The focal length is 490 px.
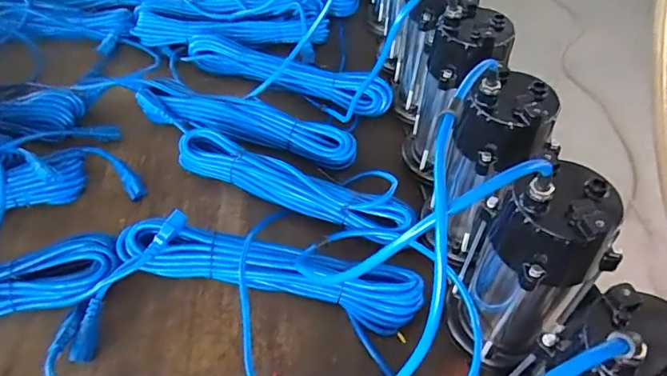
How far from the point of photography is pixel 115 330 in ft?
1.82

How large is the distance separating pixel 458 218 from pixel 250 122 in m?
0.33

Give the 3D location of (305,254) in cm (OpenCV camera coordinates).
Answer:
(-3.3, 7.8, 57.6)

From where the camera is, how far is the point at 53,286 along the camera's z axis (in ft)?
1.80

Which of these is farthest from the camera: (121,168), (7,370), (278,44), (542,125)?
(278,44)

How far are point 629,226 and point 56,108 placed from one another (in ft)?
6.23

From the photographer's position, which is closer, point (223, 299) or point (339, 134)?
point (223, 299)

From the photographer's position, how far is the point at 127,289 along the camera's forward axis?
1.939 feet

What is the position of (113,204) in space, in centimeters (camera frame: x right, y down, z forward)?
(-30.8, 2.3, 68.5)

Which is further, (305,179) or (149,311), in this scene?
(305,179)

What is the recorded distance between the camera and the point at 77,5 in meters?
0.96

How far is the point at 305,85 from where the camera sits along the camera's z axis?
2.664ft

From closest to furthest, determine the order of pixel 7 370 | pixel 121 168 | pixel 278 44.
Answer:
pixel 7 370 → pixel 121 168 → pixel 278 44

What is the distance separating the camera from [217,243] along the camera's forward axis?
58.1cm

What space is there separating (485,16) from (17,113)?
67.7 centimetres

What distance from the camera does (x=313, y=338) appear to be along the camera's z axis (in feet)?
1.80

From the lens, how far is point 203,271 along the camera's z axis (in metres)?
0.57

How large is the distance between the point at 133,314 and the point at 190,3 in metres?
0.62

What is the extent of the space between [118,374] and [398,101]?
0.54 m

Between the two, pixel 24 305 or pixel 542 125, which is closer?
pixel 542 125

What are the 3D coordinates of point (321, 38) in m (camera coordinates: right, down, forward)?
(-0.022, -0.281, 0.925)

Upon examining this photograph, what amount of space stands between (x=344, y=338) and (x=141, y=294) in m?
0.25

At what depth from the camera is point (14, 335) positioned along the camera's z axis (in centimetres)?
54.4
